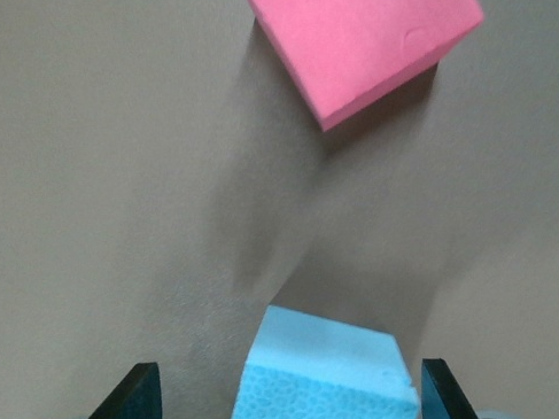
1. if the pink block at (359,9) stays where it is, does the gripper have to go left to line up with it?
no
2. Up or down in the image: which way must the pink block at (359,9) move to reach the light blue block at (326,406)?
down
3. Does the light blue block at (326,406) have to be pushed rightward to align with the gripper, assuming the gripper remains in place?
no
